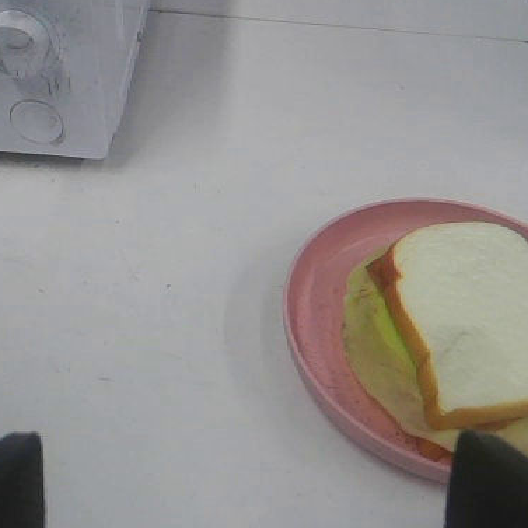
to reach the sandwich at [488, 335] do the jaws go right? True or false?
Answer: true
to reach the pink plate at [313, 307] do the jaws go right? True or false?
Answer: true
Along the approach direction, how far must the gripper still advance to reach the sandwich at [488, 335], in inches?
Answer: 9.9
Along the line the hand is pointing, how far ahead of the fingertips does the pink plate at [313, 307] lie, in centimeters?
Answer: 30.9
